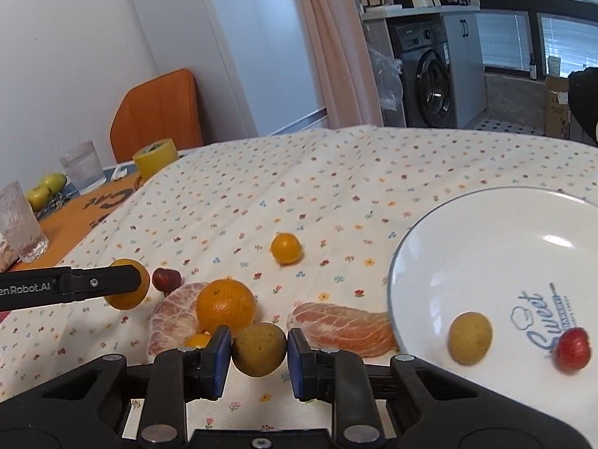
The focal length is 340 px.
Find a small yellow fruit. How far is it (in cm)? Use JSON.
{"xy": [286, 248], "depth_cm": 27.8}
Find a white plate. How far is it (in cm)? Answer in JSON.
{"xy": [529, 258], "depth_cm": 19.3}
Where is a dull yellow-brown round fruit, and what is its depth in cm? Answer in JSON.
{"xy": [470, 333], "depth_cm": 15.3}
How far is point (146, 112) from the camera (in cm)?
117.9
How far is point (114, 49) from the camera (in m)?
1.12
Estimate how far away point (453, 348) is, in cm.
16.1
